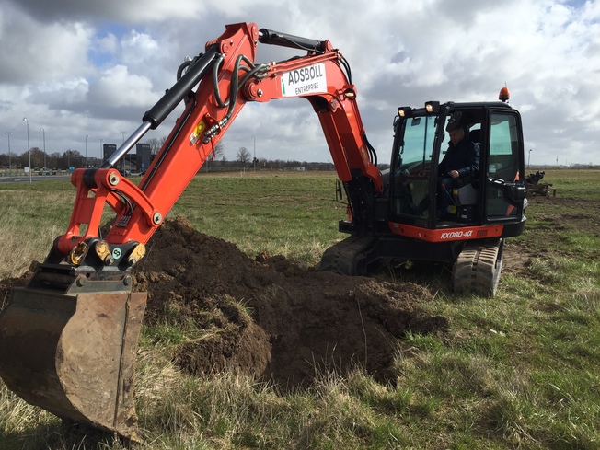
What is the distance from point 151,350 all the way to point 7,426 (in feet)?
4.25

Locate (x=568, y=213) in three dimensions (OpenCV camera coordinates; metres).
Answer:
(9.22, -0.41, 17.92)

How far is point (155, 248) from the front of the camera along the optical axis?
20.2 feet

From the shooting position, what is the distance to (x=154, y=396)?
3865 millimetres

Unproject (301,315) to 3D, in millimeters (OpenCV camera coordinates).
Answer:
(16, 1020, 5895)

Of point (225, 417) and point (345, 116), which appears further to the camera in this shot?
point (345, 116)

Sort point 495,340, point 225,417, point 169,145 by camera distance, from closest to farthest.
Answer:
1. point 225,417
2. point 169,145
3. point 495,340

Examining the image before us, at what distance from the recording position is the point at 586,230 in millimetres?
13414

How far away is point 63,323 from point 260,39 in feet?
12.4

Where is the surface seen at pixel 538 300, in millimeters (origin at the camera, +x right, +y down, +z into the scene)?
(3037, 960, 6629)

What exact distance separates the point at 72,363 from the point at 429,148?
554 centimetres

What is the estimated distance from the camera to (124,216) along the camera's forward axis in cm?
397

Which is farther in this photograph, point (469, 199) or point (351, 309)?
point (469, 199)

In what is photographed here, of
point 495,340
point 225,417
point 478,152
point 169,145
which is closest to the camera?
point 225,417

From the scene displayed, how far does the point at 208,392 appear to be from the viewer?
3.96m

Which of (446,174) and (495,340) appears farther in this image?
(446,174)

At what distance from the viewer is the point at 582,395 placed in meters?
4.04

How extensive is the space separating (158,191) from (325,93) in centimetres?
324

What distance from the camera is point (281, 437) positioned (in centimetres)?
353

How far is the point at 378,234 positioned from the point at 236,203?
15.8 m

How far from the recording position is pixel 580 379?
4297 millimetres

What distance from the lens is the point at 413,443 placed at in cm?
350

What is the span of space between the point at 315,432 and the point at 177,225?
4.05 m
